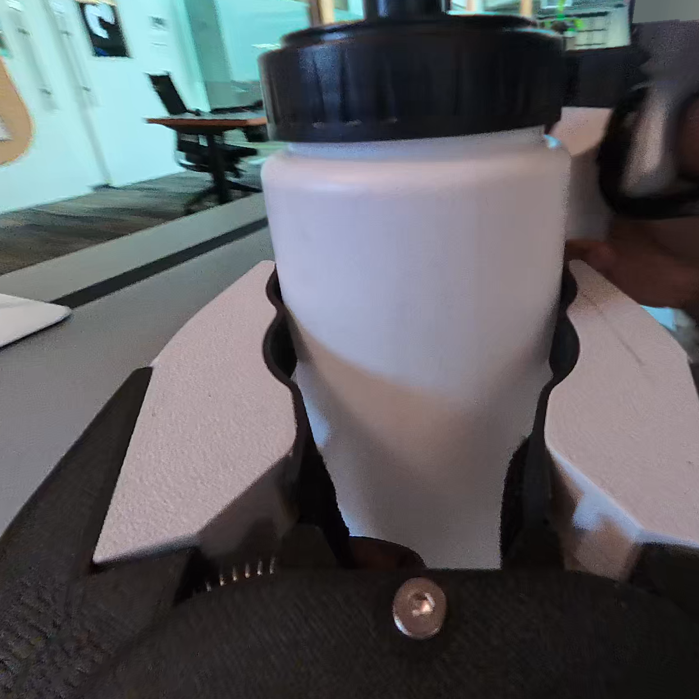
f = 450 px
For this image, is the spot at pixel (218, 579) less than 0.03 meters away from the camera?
no
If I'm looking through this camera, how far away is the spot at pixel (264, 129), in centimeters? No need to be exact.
Looks like 243 centimeters.
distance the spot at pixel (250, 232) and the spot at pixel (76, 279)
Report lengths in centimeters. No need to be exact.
Somewhere around 23 centimeters.
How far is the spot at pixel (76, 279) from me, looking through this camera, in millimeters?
Roughly 600 millimeters from the viewpoint.
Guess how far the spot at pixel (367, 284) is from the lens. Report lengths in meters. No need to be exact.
About 0.09 meters.
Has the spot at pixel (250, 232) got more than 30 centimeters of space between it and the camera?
yes
